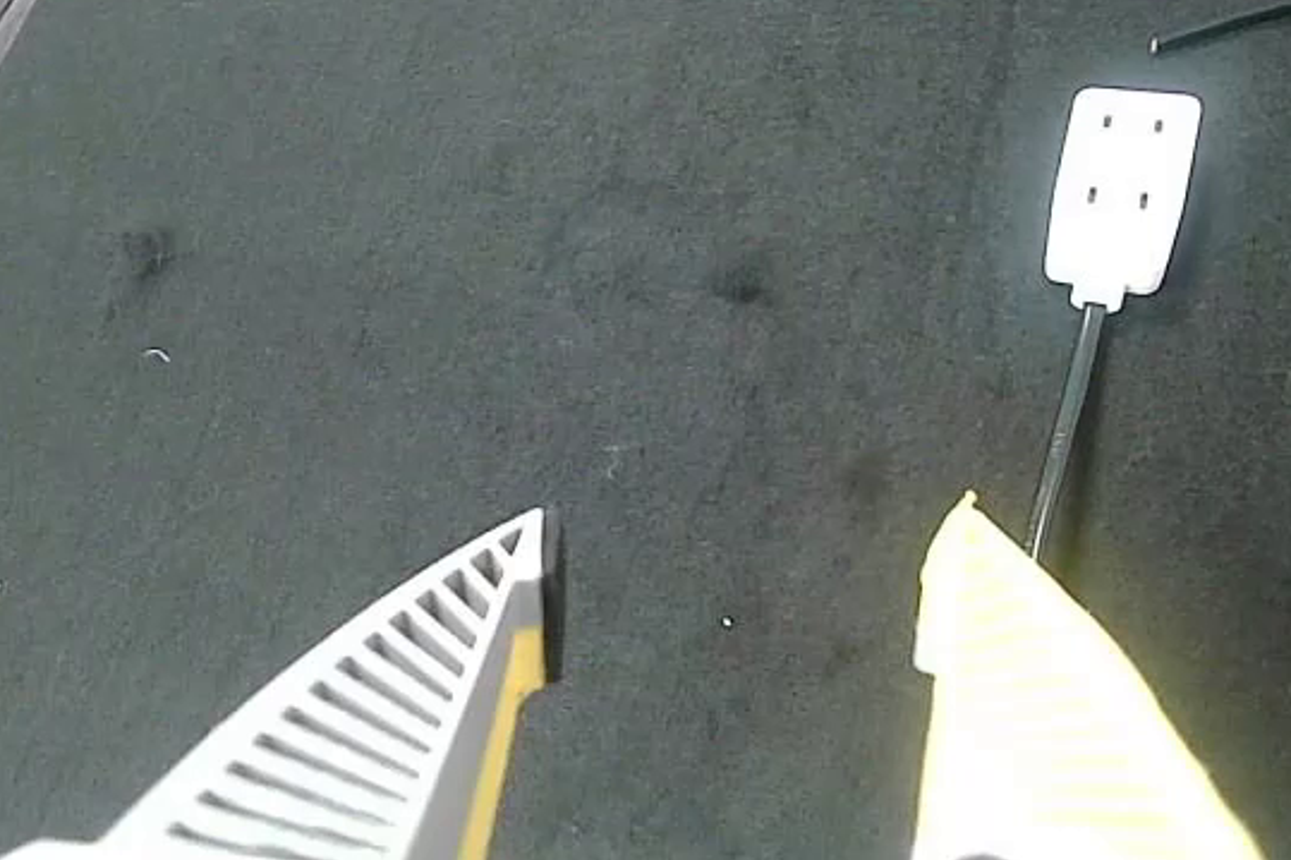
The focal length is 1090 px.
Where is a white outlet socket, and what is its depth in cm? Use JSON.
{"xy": [1124, 190], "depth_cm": 26.9}
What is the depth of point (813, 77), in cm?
33.1
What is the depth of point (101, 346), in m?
0.375
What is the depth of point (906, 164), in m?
0.311
